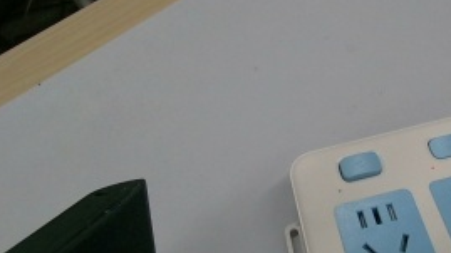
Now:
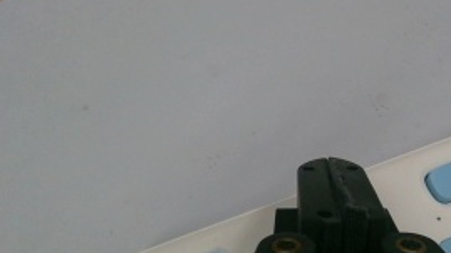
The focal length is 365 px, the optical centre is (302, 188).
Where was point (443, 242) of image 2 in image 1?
out of view
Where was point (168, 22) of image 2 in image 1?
[315, 11]
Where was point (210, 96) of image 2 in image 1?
[348, 64]
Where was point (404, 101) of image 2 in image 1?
out of view
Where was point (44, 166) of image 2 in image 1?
[231, 103]
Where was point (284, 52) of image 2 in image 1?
[404, 37]
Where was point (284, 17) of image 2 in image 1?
[404, 11]
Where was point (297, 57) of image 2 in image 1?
[414, 41]
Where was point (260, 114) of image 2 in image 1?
[386, 79]
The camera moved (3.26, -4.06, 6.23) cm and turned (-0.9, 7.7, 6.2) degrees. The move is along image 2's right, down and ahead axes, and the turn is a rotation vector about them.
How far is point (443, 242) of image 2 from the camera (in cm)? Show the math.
Same point in image 1: out of view, so can't triangulate
Depth ≈ 10.8 cm
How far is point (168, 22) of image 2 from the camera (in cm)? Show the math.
Same point in image 1: (315, 11)
Lens distortion: small
Without the rotation = (315, 11) rotated by (0.9, -7.7, -6.2) degrees = (246, 5)
Parallax in x = 246 − 168 = 78 px
Pixels from centre = 246 − 302 = -56 px
Depth = (focal length × move right − pixels from centre × move ahead) / parallax = (365 × 3.26 − (-56) × 6.23) / 78 = (1189.9 − (-348.88)) / 78 = 1538.78 / 78 = 19.7 cm
